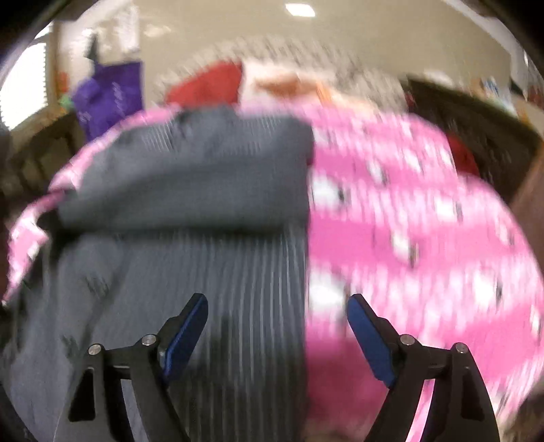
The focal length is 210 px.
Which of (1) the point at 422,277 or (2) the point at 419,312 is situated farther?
(1) the point at 422,277

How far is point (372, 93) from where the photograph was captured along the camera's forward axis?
704 mm

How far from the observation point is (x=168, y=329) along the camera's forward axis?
0.076 meters

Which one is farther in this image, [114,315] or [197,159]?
[197,159]

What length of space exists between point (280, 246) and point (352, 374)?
4.70 inches

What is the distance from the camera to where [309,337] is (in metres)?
0.144

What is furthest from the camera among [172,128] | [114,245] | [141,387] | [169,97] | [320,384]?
[169,97]

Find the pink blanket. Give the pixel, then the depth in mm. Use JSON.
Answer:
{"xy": [425, 220], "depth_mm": 220}

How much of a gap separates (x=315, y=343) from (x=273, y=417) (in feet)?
0.210

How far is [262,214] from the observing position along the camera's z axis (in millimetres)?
196

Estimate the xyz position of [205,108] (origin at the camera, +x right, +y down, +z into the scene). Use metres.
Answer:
(-0.147, -0.283, 0.369)

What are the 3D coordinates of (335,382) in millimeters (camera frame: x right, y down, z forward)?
(43, 99, 118)

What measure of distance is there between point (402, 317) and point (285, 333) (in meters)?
0.105

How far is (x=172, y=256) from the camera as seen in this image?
173 mm

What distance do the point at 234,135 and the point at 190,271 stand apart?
9.11 inches

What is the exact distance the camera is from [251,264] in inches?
6.69

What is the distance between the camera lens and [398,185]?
0.265 metres

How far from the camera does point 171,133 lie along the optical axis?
1.011 ft
